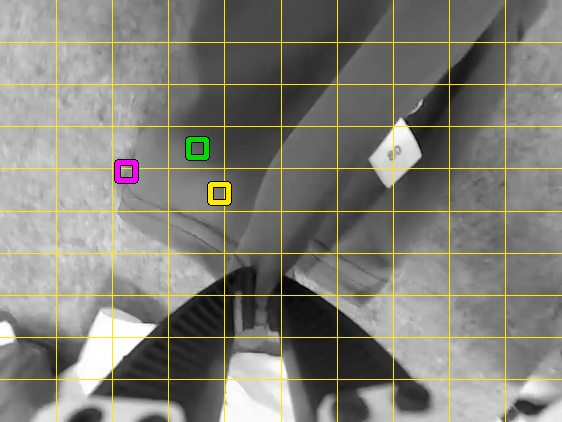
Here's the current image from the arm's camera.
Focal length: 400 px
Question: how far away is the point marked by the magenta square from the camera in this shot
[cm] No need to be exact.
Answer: 20 cm

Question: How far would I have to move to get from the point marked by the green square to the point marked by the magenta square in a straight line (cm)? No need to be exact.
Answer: 4 cm

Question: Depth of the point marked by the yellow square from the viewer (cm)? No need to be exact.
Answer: 20 cm

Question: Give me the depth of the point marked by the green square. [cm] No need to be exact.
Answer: 19 cm

